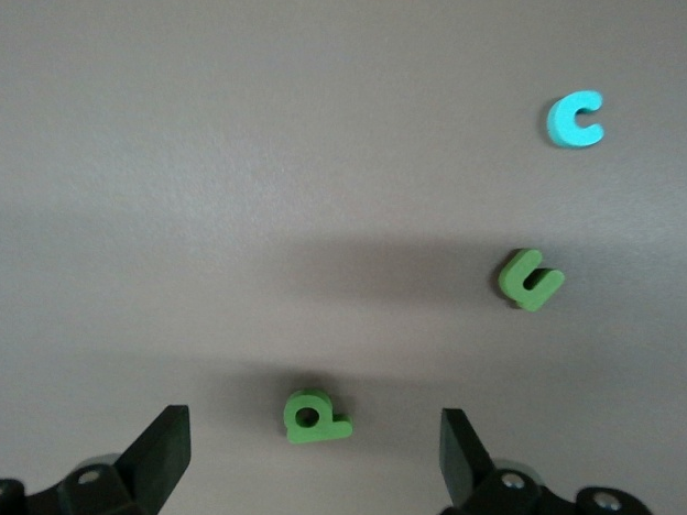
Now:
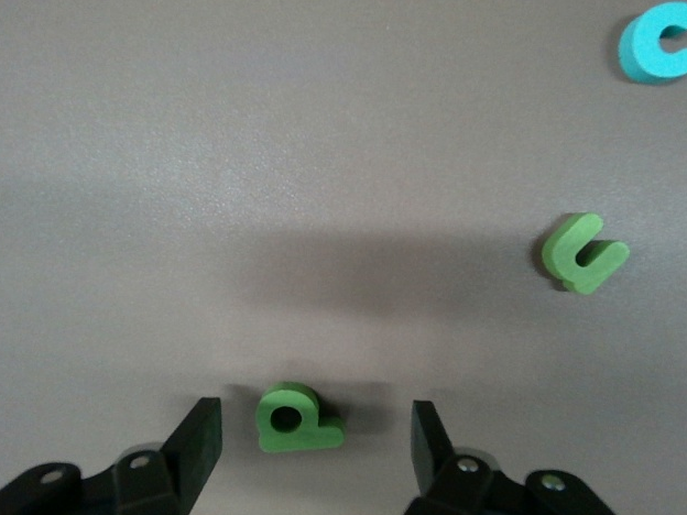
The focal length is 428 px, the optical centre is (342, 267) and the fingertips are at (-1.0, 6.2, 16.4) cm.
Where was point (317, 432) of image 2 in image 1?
[331, 426]
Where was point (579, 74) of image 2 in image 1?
[517, 139]
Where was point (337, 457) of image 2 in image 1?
[348, 444]
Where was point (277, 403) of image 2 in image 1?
[300, 405]
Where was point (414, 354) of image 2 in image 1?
[403, 356]
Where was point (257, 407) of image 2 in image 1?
[283, 407]
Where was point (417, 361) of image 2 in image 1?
[406, 361]
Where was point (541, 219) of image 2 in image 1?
[496, 254]
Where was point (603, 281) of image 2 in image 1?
[546, 300]
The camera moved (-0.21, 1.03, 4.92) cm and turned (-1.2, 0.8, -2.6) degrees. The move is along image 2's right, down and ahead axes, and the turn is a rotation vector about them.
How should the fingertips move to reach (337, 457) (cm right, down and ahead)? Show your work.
Same point in image 1: (348, 444)
Lens distortion: small
With the camera's turn undone = (348, 444) rotated by (1.2, -0.8, 2.6) degrees = (334, 434)
Parallax in y = 434 - 457 = -23 px
Pixels from centre = 434 - 267 = 167 px
Depth = (focal length * move down - pixels from centre * move ahead) / parallax = (428 * 1.03 - 167 * 4.92) / (-23) = (440.84 - 821.64) / (-23) = -380.8 / (-23) = 16.6 cm
Right of the camera = (x - centre x) * depth / focal length = (337 - 342) * 16.6 / 428 = -0.2 cm
Down from the camera = (y - centre y) * depth / focal length = (457 - 267) * 16.6 / 428 = 7.4 cm
Offset = (right, down, depth) - fingertips = (-0.2, 7.4, 16.6) - (-1.0, 6.2, 16.4) = (0.8, 1.2, 0.2) cm
Between the fingers? maybe
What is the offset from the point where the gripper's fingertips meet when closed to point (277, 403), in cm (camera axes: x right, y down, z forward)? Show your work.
Same point in image 1: (300, 405)
Lens distortion: small
With the camera's turn undone = (300, 405) rotated by (1.2, -0.8, 2.6) degrees = (288, 393)
Parallax in x = 288 - 277 = 11 px
Pixels from centre = 288 - 342 = -54 px
Depth = (focal length * move right - pixels from centre * move ahead) / parallax = (428 * (-0.21) - (-54) * 4.92) / 11 = (-89.88 - (-265.68)) / 11 = 175.8 / 11 = 16.0 cm
Right of the camera = (x - centre x) * depth / focal length = (277 - 342) * 16.0 / 428 = -2.4 cm
Down from the camera = (y - centre y) * depth / focal length = (403 - 267) * 16.0 / 428 = 5.1 cm
Offset = (right, down, depth) - fingertips = (-2.4, 5.1, 16.0) - (-1.0, 6.2, 16.4) = (-1.4, -1.1, -0.4) cm
Between the fingers? maybe
